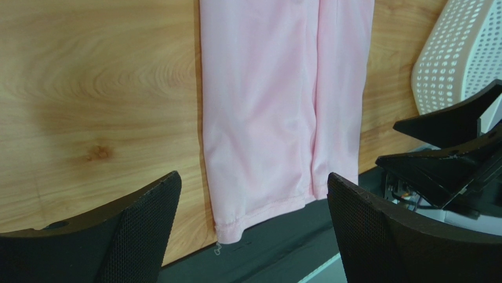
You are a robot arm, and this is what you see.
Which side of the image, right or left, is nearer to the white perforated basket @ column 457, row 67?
Right
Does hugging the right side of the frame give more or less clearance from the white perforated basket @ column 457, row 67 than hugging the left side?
Less
